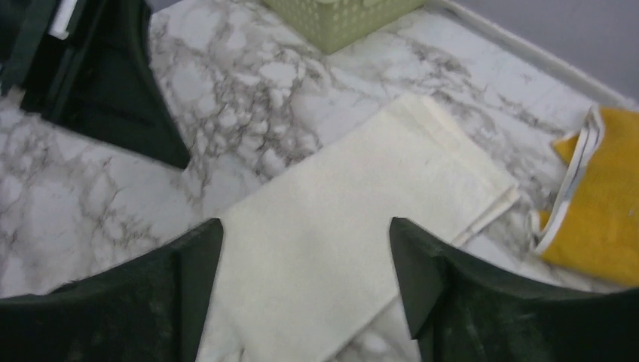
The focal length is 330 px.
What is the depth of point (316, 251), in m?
0.310
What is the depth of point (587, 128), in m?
0.332
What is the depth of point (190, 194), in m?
0.353
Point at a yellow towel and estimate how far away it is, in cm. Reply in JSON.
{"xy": [586, 231], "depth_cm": 26.2}
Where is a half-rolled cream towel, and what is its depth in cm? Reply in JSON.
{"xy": [307, 284], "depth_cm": 29.4}
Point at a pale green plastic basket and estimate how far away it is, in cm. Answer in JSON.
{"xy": [334, 22], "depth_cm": 40.4}
